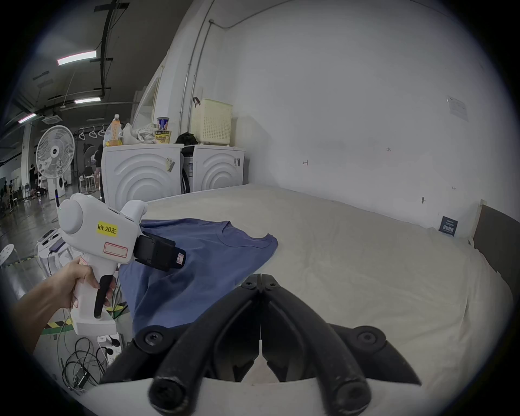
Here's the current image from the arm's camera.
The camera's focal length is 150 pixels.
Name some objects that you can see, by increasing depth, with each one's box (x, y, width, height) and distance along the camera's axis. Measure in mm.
1. blue t-shirt: [119, 219, 159, 114], 365 mm
2. white washing machine: [101, 144, 83, 67], 784 mm
3. yellow container: [154, 130, 17, 14], 867 mm
4. white washing machine: [184, 145, 61, 47], 1180 mm
5. cream plastic basket: [191, 98, 41, 47], 1310 mm

